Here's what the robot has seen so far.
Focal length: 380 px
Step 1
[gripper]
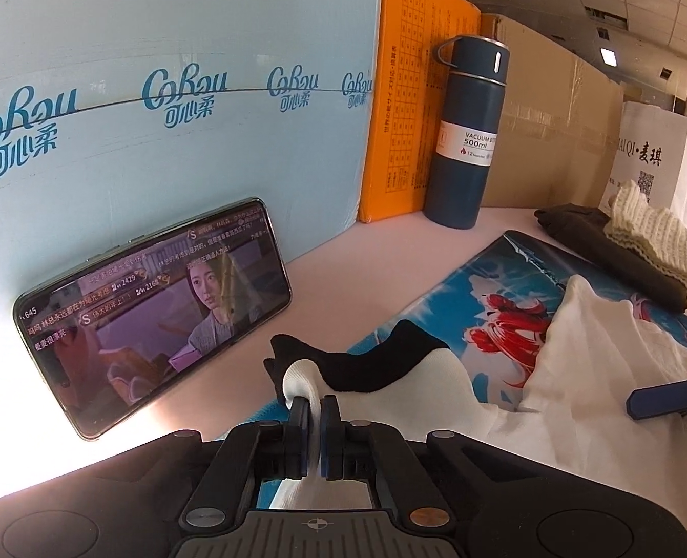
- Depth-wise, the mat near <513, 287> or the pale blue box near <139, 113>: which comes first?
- the pale blue box
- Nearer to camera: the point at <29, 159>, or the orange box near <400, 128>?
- the point at <29, 159>
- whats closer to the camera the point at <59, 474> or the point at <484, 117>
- the point at <59, 474>
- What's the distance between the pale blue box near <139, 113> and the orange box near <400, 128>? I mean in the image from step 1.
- 11.4 inches
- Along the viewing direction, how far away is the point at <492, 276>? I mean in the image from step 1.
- 12.8 inches
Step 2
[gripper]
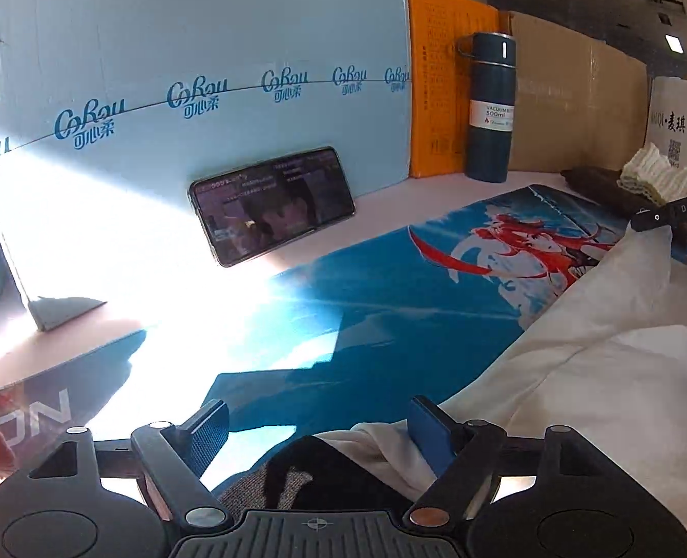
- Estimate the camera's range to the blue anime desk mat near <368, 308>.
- 9.5 inches
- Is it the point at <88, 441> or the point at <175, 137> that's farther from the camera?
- the point at <175, 137>
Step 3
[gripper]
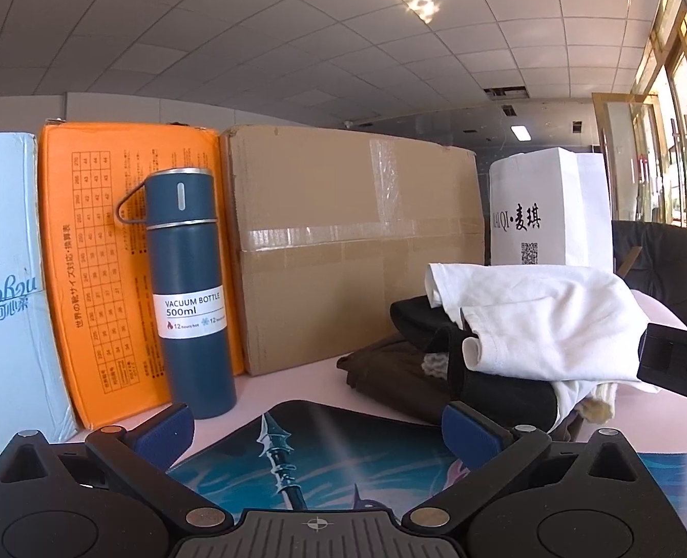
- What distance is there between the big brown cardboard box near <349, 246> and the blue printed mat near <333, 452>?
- 10.3 inches
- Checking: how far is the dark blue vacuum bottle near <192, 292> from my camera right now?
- 11.8 inches
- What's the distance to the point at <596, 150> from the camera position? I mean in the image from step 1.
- 22.7 inches
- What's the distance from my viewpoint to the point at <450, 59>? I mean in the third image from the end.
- 14.6 inches
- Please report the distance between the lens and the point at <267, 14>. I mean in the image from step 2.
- 10.6 inches
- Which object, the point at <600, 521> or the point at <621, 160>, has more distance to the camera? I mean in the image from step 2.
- the point at <621, 160>
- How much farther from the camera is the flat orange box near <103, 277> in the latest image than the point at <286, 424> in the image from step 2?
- 5.3 inches
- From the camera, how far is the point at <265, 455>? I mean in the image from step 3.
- 10.0 inches
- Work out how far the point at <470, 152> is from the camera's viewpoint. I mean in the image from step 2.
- 20.5 inches
